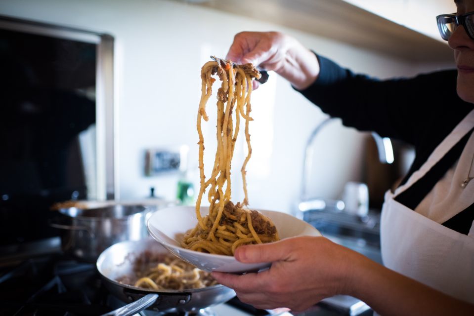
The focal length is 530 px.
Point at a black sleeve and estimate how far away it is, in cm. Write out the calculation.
Pixel: (384, 100)
Endpoints: (299, 91), (458, 98)
Apparent span = sqrt((458 - 299)**2 + (98 - 91)**2) = 159 px
Actual span ~ 29.7 cm
Depth = focal length * actual span / apparent span = 530 * 29.7 / 159 = 99.0 cm
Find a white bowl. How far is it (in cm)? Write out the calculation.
Pixel: (187, 219)
Endpoints: (150, 233), (320, 234)
Apparent span = sqrt((320 - 150)**2 + (234 - 233)**2) = 170 px
Actual span ~ 24.6 cm
Depth = focal length * actual span / apparent span = 530 * 24.6 / 170 = 76.7 cm
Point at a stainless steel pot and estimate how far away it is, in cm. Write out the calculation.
Pixel: (100, 228)
Endpoints: (61, 238), (155, 208)
Apparent span = sqrt((155 - 61)**2 + (238 - 208)**2) = 99 px
Actual span ~ 17.8 cm
Depth = focal length * actual span / apparent span = 530 * 17.8 / 99 = 95.3 cm
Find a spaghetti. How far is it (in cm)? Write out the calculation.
Pixel: (221, 208)
Endpoints: (226, 61), (226, 254)
Apparent span = 254 - 61 = 193 px
Actual span ~ 27.8 cm
Depth = focal length * actual span / apparent span = 530 * 27.8 / 193 = 76.3 cm
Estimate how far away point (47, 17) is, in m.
1.007
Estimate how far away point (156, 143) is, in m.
1.210
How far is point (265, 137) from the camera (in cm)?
147.0
